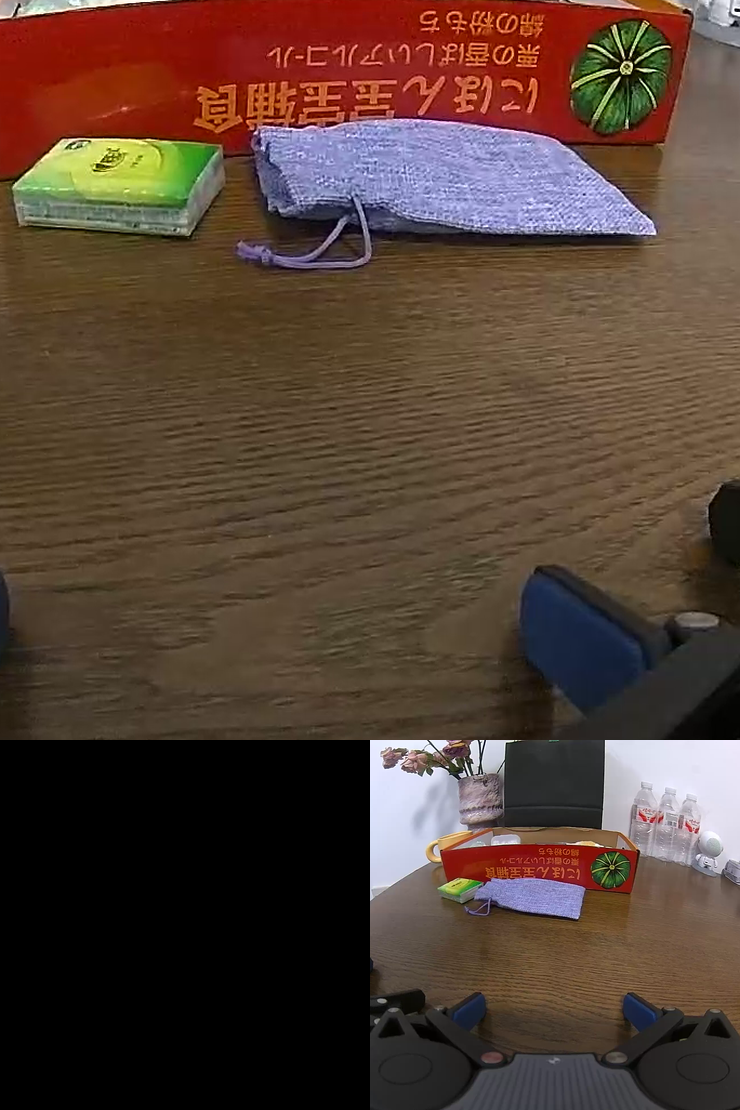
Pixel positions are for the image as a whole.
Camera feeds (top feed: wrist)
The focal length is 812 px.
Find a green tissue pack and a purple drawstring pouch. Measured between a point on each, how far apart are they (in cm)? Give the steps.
Green tissue pack: at (121, 188), depth: about 26.5 cm
Purple drawstring pouch: at (440, 180), depth: about 28.5 cm
Difference across the image: about 11.2 cm
Depth difference = 28.5 - 26.5 = 2.0 cm
Total distance = sqrt(difference across the image^2 + depth difference^2) = sqrt(11.2^2 + 2.0^2) = 11.4 cm
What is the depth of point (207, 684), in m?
0.142
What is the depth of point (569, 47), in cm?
31.9
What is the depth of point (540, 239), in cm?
27.7
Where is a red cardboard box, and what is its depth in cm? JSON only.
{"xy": [332, 82], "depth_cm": 31.3}
